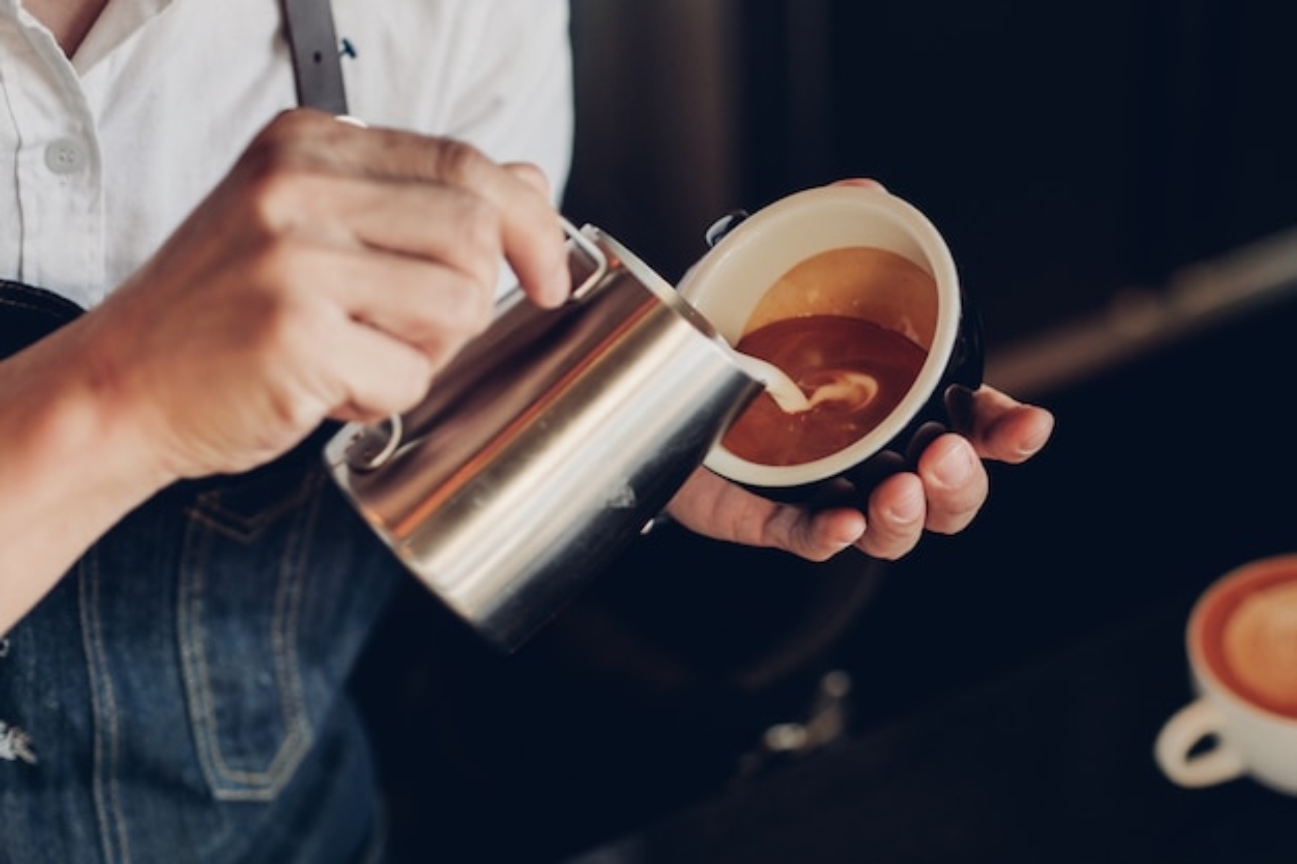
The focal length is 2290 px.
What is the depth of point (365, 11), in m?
0.716
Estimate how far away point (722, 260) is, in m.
0.658
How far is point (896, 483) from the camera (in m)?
0.630
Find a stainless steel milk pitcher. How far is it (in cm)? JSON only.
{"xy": [545, 442], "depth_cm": 58.5}
